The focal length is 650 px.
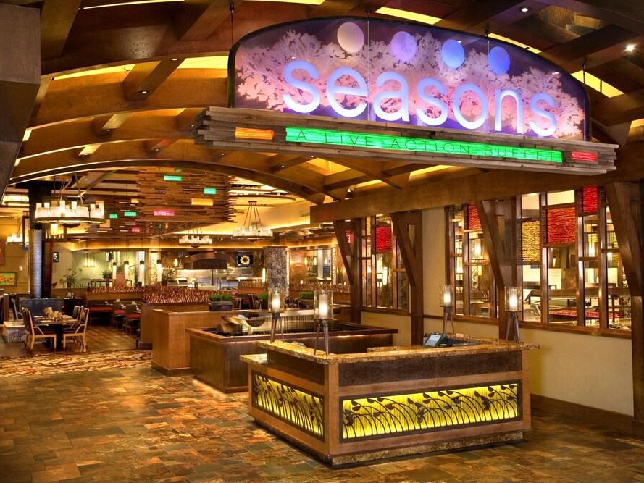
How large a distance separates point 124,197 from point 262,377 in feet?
41.5

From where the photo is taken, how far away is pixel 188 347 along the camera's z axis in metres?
12.2

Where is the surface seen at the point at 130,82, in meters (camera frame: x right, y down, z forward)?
(-2.12, -1.77, 7.31)

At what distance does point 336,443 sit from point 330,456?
14 cm

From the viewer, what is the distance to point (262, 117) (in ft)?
15.4

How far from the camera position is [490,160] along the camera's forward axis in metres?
5.50

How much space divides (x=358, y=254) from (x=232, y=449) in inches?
280

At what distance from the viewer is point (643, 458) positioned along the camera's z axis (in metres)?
6.73

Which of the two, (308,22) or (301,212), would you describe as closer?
(308,22)

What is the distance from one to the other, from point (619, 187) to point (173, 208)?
843 cm

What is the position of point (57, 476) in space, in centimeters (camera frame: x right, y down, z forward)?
(-249, 221, 623)

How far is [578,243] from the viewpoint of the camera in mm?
8547

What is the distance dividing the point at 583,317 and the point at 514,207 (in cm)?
205

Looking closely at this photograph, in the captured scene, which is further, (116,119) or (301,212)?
(301,212)

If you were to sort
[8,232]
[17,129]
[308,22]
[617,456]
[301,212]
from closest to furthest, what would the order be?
[17,129]
[308,22]
[617,456]
[301,212]
[8,232]

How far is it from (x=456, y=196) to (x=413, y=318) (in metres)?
2.81

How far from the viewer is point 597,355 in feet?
27.0

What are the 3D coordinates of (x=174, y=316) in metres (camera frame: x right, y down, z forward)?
(-2.73, 1.38, 12.16)

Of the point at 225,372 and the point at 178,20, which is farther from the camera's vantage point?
the point at 225,372

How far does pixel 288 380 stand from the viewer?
24.4 feet

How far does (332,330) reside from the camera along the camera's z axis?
11.7 meters

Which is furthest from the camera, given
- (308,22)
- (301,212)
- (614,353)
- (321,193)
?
(301,212)

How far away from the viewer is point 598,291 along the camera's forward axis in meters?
8.30
